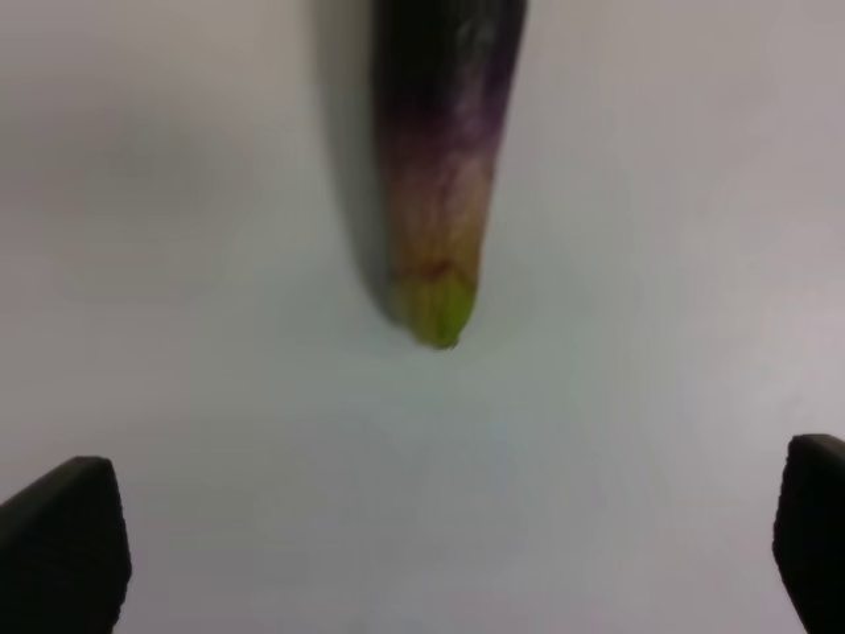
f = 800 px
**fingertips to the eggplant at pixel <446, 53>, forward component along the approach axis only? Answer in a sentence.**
Along where the gripper points, the separation between its tips and the eggplant at pixel <446, 53> is 12.0 cm.

